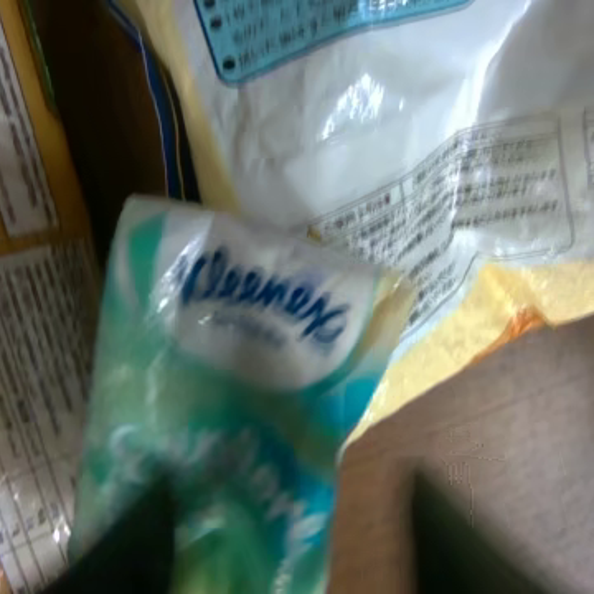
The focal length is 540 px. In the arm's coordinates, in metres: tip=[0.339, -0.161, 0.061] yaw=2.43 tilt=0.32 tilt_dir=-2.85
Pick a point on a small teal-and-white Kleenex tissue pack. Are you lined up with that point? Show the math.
Small teal-and-white Kleenex tissue pack: pixel (251, 320)
Where the gripper would land: (290, 487)
Error right in the picture: about -0.006 m
Error up in the picture: about 0.029 m
Picture right, in the arm's axes = (cos(yaw), sin(yaw)) = (cos(2.43), sin(2.43)) = (-0.757, 0.653)
Picture up, in the arm's axes = (-sin(yaw), cos(yaw)) = (-0.653, -0.757)
Move = error right * picture right + error up * picture up = -0.006 * (-0.757, 0.653) + 0.029 * (-0.653, -0.757) = (-0.014, -0.026) m
Goal = tip + move = (0.339, -0.161) + (-0.014, -0.026) = (0.325, -0.187) m
Distance to move = sqrt((-0.014)^2 + (-0.026)^2) = 0.030 m
Lined up (within 0.02 m)? 0.030 >= 0.02, so no
